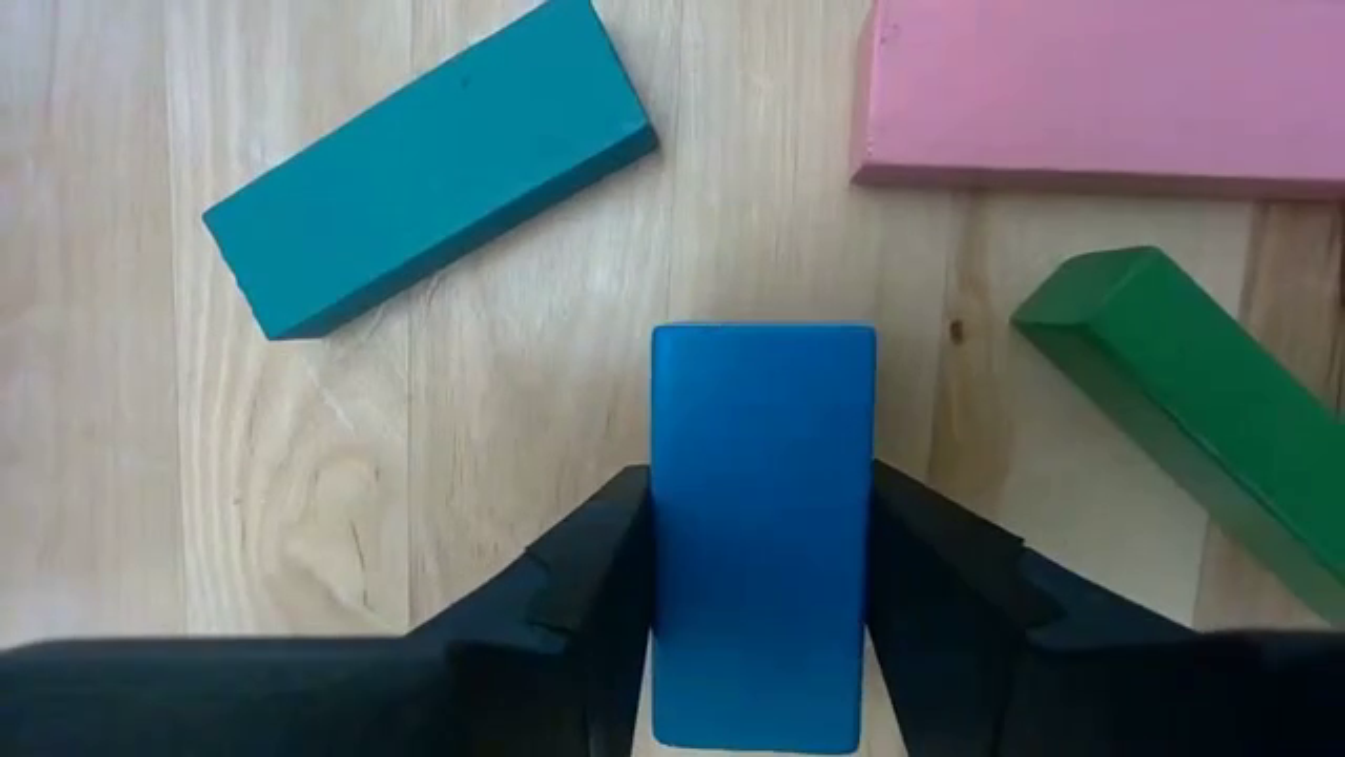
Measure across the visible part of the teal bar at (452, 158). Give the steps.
True size ~ 7.0 cm
Opposite edges: (235, 279), (621, 64)
Size in the image = sqrt((621 - 235)**2 + (279 - 64)**2) = 442 px
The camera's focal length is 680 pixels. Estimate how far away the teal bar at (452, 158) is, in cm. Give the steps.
Depth = focal length * true size / size in the image = 680 * 7.0 / 442 = 10.8 cm
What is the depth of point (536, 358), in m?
0.12
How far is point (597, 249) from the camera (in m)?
0.12
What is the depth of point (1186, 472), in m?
0.10
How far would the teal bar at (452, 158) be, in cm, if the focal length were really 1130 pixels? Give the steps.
Depth = focal length * true size / size in the image = 1130 * 7.0 / 442 = 17.9 cm
